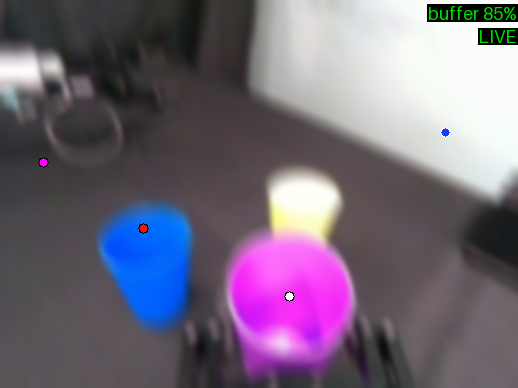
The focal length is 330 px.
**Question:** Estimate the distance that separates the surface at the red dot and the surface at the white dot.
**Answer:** 142 mm

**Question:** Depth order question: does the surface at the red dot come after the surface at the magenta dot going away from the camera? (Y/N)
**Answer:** N

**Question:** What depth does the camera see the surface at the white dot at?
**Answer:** 191 mm

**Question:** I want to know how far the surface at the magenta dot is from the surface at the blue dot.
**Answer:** 748 mm

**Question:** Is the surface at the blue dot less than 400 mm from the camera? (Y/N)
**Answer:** N

